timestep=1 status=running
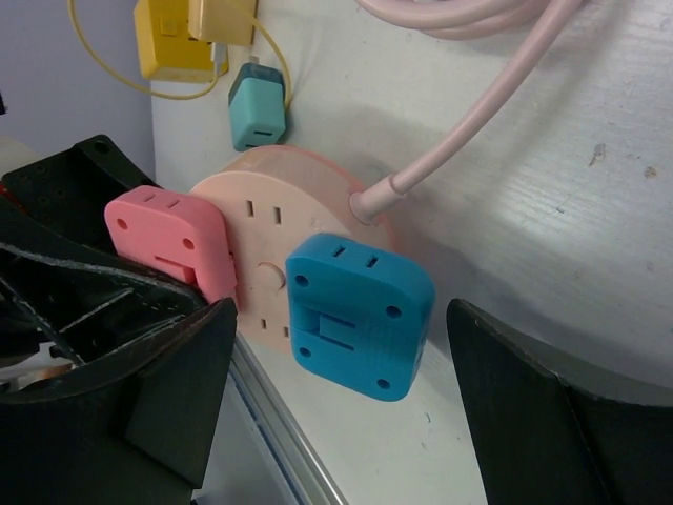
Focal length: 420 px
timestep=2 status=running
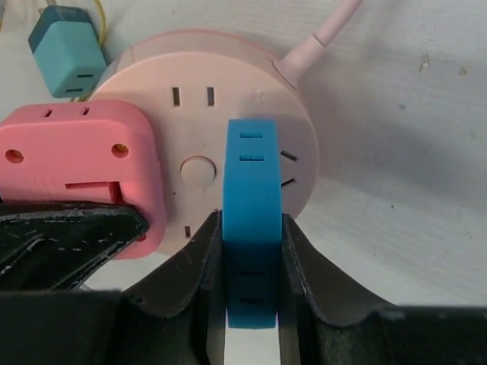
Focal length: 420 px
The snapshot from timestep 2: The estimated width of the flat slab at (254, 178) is 0.7 inches.
